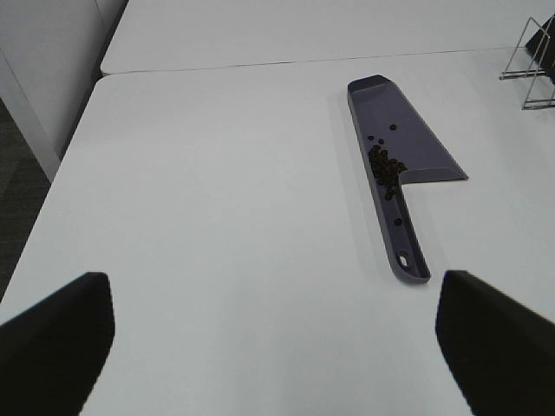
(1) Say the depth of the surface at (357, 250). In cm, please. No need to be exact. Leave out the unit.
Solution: 45
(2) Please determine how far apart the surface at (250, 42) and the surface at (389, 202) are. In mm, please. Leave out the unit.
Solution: 416
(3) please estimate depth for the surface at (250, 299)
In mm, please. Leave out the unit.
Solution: 411
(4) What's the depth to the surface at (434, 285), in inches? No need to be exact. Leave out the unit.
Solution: 16
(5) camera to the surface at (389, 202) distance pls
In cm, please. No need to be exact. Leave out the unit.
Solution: 49
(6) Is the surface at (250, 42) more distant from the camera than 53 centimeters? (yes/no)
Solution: yes
